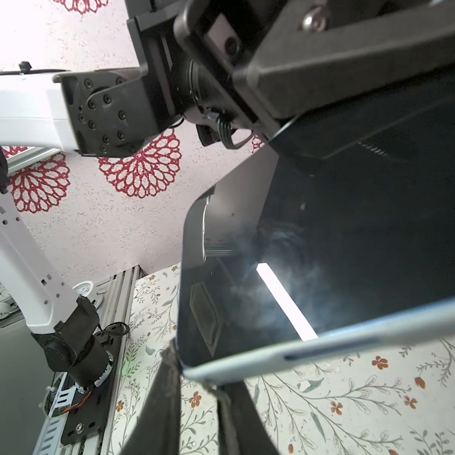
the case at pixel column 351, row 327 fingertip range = 61 mm
